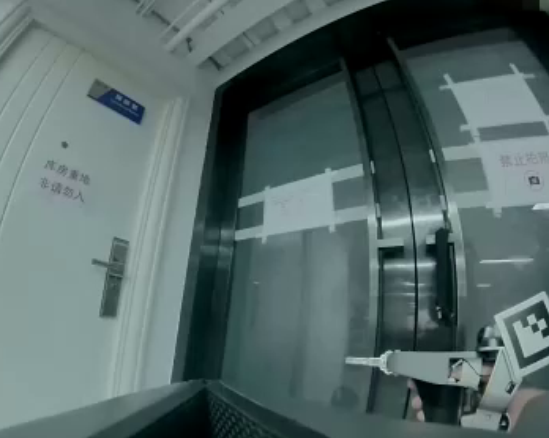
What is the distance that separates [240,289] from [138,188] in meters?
0.669

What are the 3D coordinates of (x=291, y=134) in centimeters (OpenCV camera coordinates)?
(9.4, -43.6, 126.3)

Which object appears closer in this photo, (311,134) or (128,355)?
(128,355)

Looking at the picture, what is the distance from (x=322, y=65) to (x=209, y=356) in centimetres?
165.9

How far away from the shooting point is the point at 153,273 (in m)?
0.900

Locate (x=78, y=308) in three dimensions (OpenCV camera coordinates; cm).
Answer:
(-70.8, 30.9, 62.9)

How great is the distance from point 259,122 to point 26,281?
4.675 feet

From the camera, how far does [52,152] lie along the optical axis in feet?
2.150

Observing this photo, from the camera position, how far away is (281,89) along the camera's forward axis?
1.431m

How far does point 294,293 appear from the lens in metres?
0.917

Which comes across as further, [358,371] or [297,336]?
[297,336]

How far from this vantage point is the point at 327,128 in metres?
1.152

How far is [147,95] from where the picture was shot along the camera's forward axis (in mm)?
1102

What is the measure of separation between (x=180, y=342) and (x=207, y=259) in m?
0.430

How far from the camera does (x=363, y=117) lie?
3.408ft

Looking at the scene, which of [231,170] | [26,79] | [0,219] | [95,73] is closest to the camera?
[0,219]

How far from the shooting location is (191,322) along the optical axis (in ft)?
3.150
